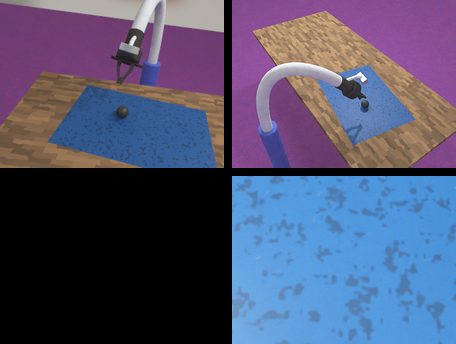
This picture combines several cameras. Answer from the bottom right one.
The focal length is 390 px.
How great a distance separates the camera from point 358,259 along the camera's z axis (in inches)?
10.27

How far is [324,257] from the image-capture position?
26.1 centimetres

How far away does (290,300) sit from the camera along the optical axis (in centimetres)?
24.4

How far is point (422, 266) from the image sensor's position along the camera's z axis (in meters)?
0.258

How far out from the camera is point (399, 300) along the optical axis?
0.244 metres

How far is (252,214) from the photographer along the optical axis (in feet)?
0.917

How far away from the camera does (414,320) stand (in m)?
0.237

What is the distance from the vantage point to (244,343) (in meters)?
0.229

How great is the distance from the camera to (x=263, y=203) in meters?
0.285
